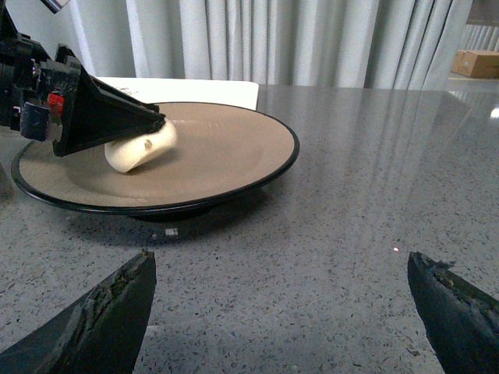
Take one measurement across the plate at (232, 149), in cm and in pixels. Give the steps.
Physical size ≈ 20.4 cm
Opposite edges: (13, 174), (299, 144)
Size in the image = sqrt((299 - 13)^2 + (174 - 144)^2) = 288 px
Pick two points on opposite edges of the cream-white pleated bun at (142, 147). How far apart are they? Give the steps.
Physical size ≈ 5.9 cm
Opposite edges: (108, 161), (176, 134)
Size in the image = sqrt((176 - 108)^2 + (161 - 134)^2) = 73 px
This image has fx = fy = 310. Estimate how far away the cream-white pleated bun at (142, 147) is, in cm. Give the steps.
Distance = focal length * physical size / size in the image = 310 * 5.9 / 73 = 25.1 cm
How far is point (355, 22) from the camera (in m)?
0.631
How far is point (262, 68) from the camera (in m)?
0.682
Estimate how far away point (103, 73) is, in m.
0.700
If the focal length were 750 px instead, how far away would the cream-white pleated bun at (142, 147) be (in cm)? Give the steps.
Distance = focal length * physical size / size in the image = 750 * 5.9 / 73 = 60.6 cm
